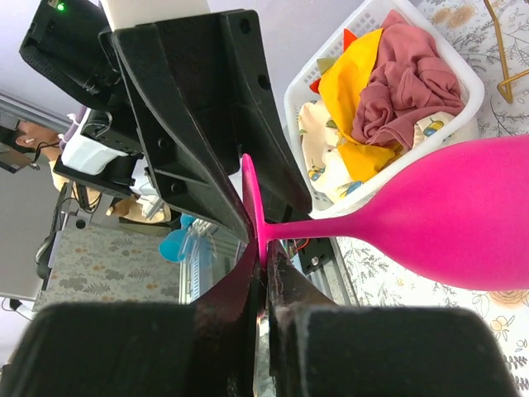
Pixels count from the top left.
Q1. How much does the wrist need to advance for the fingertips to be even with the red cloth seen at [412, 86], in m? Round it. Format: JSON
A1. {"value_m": 0.28}

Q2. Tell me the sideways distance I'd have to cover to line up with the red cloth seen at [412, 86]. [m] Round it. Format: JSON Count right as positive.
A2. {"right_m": 0.18}

